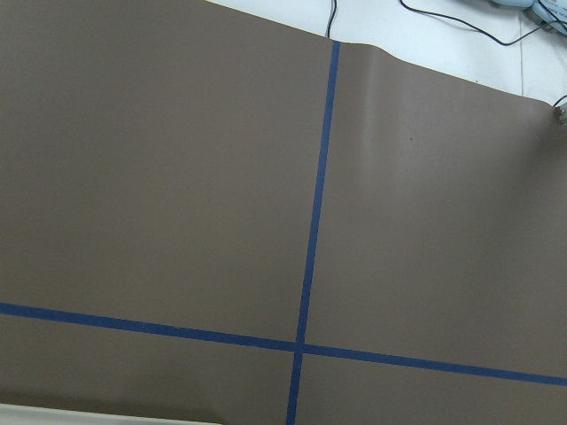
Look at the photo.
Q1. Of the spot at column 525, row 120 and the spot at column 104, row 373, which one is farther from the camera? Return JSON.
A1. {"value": "spot at column 525, row 120"}

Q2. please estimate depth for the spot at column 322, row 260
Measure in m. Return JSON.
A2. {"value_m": 0.482}

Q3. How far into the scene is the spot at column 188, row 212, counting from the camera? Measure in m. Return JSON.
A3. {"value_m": 0.454}

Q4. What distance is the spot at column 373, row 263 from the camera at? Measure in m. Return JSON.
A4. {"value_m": 0.498}

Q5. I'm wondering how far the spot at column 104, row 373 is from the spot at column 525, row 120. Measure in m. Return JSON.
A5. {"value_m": 0.645}

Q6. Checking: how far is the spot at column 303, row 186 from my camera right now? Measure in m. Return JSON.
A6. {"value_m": 0.497}

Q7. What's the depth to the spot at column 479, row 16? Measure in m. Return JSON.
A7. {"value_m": 0.788}

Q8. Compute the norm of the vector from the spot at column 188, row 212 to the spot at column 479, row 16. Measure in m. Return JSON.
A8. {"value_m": 0.698}

